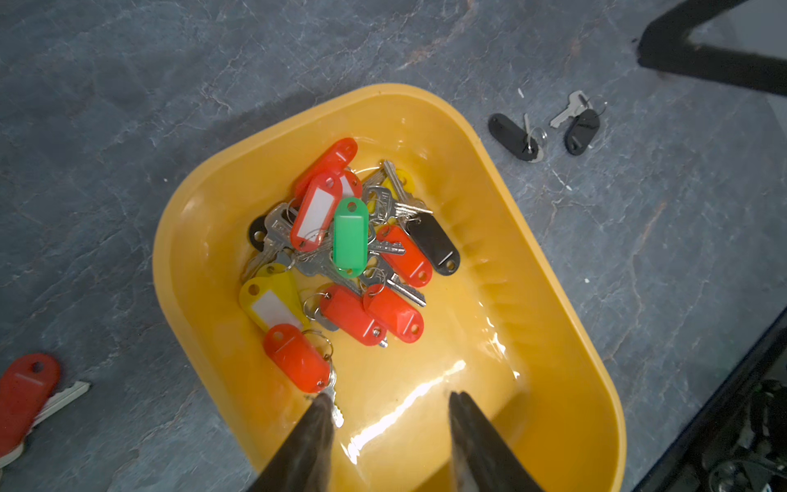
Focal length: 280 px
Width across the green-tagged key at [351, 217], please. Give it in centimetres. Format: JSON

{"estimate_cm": 2.2}

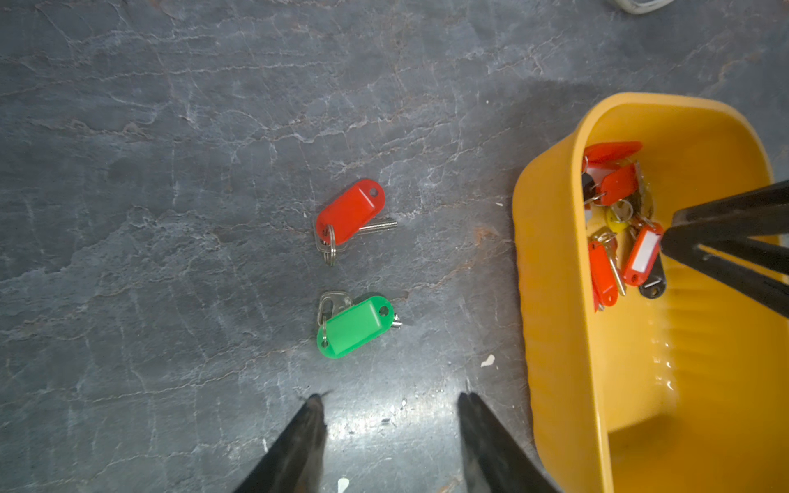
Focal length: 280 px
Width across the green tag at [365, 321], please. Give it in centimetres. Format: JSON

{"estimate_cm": 2.2}

